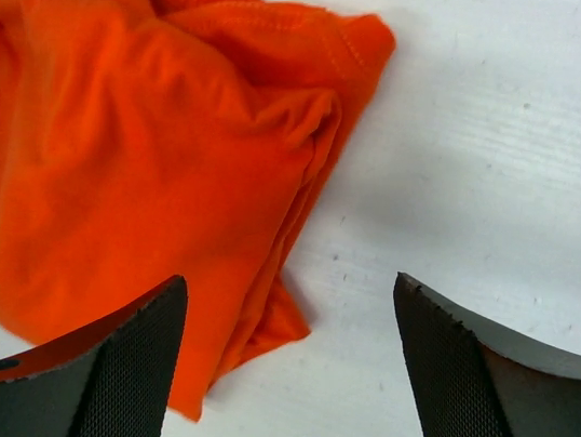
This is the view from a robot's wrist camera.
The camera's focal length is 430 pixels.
How far back from the lens is the cloth at x=123, y=171? Use centimetres. Number only.
=> 18.1
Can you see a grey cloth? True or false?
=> false
In this picture, how far from the camera is the spot at x=34, y=32? Use centimetres. Number only.
=> 16.9
